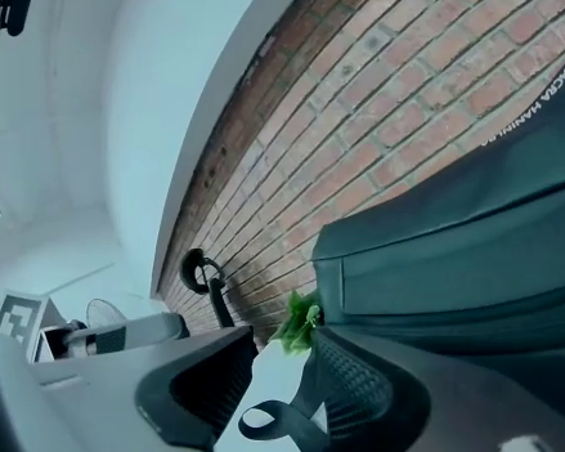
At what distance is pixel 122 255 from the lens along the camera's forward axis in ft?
7.303

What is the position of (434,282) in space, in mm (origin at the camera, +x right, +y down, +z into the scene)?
(86, 31, 90)

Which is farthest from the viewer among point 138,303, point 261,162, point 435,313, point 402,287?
point 138,303

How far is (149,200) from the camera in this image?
2.989 ft

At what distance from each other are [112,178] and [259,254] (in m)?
1.779

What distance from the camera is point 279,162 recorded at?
0.539 metres

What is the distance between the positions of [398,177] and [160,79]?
839 mm

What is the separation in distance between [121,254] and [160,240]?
1.900 meters

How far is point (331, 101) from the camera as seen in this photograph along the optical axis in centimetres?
40.1

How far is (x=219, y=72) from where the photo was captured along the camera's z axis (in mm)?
421

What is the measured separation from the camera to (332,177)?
0.459 meters

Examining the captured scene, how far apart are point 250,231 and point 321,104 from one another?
0.472 m

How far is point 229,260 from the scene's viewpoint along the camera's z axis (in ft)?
2.826

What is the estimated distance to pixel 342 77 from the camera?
0.365 meters

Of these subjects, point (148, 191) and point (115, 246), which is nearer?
point (148, 191)

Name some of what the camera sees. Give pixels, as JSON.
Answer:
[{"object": "bag", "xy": [492, 242]}]

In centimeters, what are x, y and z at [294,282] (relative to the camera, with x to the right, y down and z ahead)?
(4.0, 19.6, 65.3)

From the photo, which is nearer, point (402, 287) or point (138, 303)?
point (402, 287)
